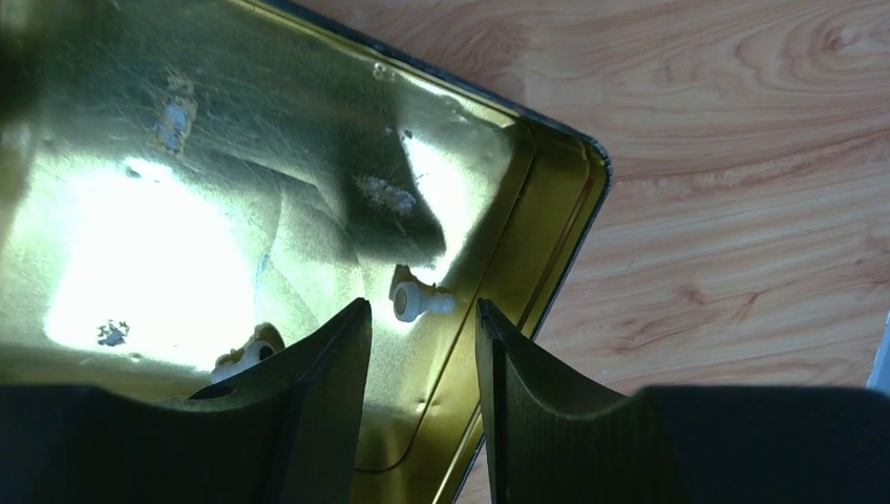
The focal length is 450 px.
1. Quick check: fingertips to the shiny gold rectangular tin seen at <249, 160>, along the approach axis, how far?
1.5 in forward.
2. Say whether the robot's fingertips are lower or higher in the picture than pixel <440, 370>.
The robot's fingertips are higher in the picture.
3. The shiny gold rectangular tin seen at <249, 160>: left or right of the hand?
Left, judging by the image.
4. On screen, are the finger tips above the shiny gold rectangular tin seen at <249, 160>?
No.
